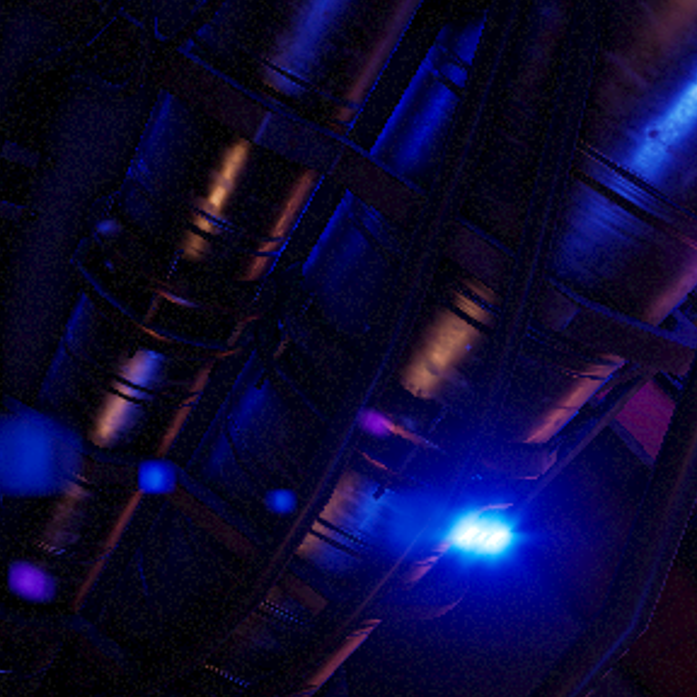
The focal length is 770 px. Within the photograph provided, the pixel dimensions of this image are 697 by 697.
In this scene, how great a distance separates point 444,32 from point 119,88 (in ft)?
5.63

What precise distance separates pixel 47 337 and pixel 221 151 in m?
1.92

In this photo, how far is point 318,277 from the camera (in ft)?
13.9

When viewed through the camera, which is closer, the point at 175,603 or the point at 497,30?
the point at 497,30

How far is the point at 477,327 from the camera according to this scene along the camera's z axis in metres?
3.75

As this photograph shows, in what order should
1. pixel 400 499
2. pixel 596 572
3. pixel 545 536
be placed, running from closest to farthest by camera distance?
pixel 400 499
pixel 596 572
pixel 545 536

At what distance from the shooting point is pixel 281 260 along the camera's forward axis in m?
5.14

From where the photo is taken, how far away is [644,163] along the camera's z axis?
3467 millimetres

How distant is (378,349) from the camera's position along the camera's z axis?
3522 mm

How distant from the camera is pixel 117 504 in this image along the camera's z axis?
4.47 m

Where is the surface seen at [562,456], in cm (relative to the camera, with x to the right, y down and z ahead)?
(286, 157, 1112)

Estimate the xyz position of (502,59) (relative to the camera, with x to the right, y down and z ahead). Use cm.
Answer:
(56, -109, 345)

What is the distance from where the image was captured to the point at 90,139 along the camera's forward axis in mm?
4170

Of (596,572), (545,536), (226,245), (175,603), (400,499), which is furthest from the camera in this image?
(545,536)

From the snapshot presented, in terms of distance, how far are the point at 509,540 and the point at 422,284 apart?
33.9 ft

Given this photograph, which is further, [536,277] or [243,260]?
[243,260]

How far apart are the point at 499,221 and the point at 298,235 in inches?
69.4

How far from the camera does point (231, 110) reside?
3.32 metres

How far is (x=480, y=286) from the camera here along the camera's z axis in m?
3.70

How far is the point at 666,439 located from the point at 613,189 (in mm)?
1485

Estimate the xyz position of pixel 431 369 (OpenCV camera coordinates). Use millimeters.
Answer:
(372, 129, 3842)

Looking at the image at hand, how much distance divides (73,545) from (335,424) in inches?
80.9
